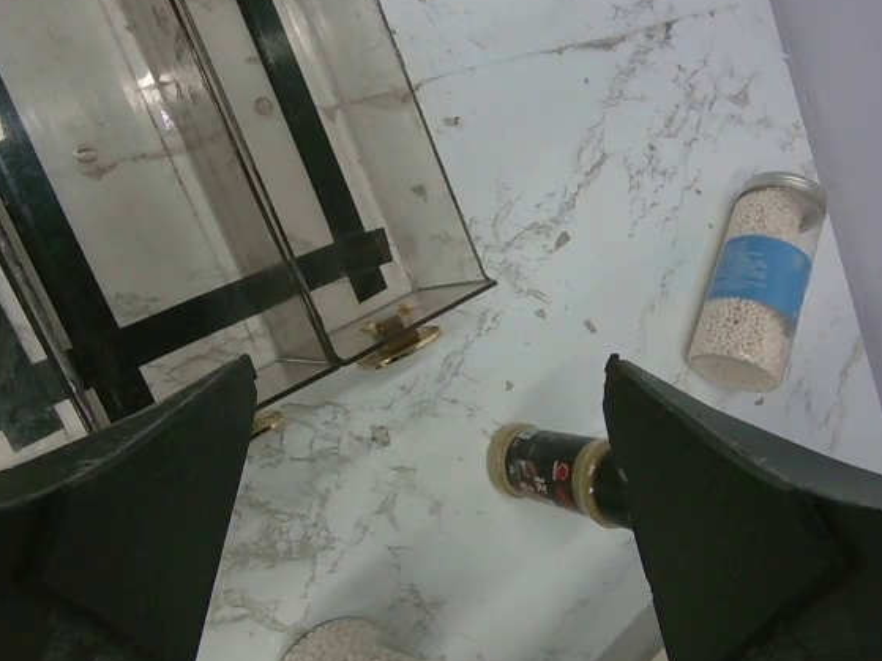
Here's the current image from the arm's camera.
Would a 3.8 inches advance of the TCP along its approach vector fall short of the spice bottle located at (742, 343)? Yes.
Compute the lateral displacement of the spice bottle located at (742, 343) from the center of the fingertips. Right by 7.8 inches.
